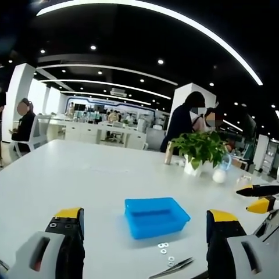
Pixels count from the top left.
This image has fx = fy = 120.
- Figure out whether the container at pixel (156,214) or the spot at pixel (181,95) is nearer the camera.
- The container at pixel (156,214).
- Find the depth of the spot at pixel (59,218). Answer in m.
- About 0.07 m.
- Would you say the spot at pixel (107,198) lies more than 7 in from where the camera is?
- Yes.
